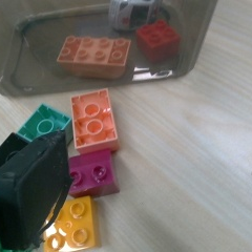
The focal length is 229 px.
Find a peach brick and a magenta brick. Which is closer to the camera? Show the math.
Peach brick: pixel (93, 55), depth ≈ 20.5 cm
Magenta brick: pixel (93, 173), depth ≈ 14.7 cm
Depths: 14.7 < 20.5
Closer: magenta brick
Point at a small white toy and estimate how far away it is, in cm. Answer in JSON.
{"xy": [134, 14], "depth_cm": 21.7}
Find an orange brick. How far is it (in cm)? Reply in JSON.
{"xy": [93, 120], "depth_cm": 17.8}
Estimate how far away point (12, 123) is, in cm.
20.7
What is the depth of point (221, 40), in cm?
24.3
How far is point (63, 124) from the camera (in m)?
0.19
